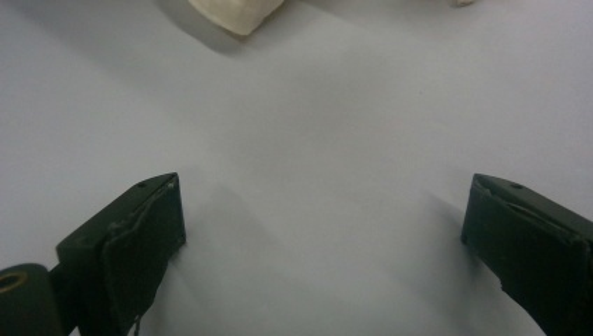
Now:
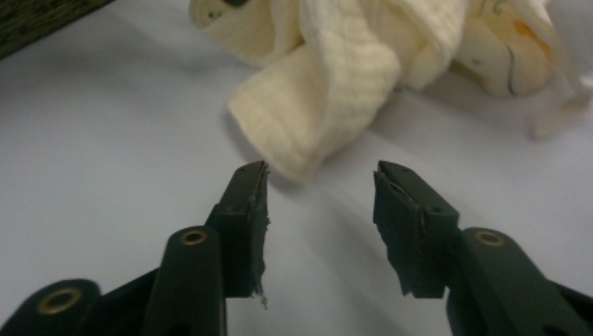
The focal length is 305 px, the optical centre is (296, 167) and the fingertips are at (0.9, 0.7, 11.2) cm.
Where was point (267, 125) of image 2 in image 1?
out of view
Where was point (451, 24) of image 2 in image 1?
out of view
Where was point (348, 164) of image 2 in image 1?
[289, 29]
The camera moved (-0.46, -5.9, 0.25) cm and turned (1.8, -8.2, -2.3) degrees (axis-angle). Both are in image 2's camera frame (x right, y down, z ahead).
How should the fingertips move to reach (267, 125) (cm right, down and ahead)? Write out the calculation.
Match in image 1: out of view, so can't triangulate
Estimated depth: about 11.9 cm
Right of the camera = (x - centre x) * depth / focal length = (267 - 296) * 11.9 / 305 = -1.1 cm
Down from the camera = (y - centre y) * depth / focal length = (125 - 167) * 11.9 / 305 = -1.6 cm
From the fingertips = (right, down, depth) - fingertips = (-1.1, -1.6, 11.9) - (0.9, 0.7, 11.2) = (-2.0, -2.3, 0.7) cm
Between the fingers? no
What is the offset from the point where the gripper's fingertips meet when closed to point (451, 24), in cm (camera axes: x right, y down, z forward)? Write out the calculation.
Match in image 1: out of view, so can't triangulate
Estimated depth: about 11.6 cm
Right of the camera = (x - centre x) * depth / focal length = (451 - 296) * 11.6 / 305 = 5.9 cm
Down from the camera = (y - centre y) * depth / focal length = (24 - 167) * 11.6 / 305 = -5.4 cm
From the fingertips = (right, down, depth) - fingertips = (5.9, -5.4, 11.6) - (0.9, 0.7, 11.2) = (5.0, -6.1, 0.4) cm
Between the fingers? no
